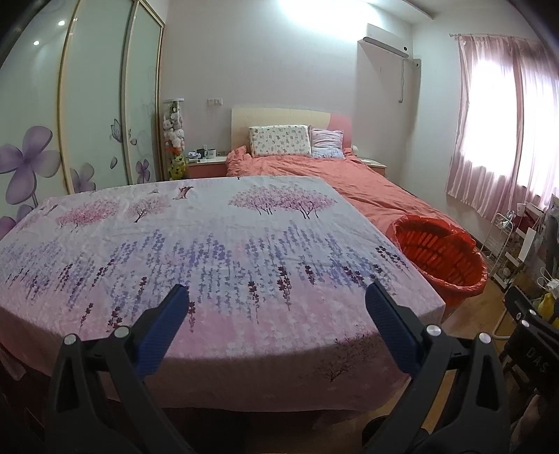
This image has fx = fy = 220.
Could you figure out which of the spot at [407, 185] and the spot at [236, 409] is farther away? the spot at [407, 185]
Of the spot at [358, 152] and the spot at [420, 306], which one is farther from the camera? the spot at [358, 152]
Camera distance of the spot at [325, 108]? approximately 2.27 m
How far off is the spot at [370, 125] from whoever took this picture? approximately 2.47 m
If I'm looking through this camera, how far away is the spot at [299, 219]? approximately 0.43 m
